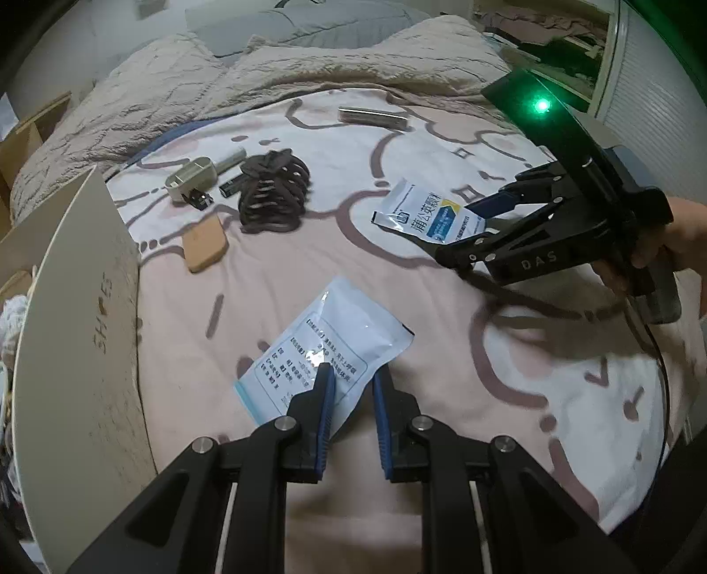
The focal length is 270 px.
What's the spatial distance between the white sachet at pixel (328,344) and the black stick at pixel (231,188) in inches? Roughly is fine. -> 9 inches
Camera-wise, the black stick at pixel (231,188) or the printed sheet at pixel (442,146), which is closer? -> the black stick
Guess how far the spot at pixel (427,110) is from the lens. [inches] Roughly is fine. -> 15 inches
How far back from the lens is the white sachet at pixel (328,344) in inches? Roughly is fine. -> 5 inches
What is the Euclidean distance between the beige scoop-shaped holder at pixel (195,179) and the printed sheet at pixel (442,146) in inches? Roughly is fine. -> 12 inches
